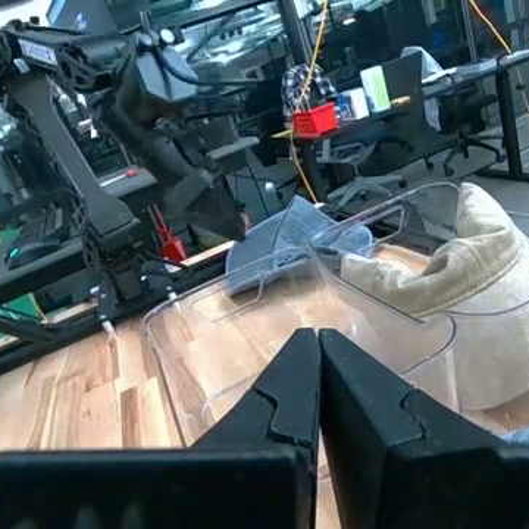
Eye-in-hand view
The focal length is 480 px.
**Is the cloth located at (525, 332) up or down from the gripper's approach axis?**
down

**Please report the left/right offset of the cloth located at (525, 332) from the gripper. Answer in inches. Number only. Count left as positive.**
-6.5

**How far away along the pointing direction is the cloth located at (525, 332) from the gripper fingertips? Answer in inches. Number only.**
7.8

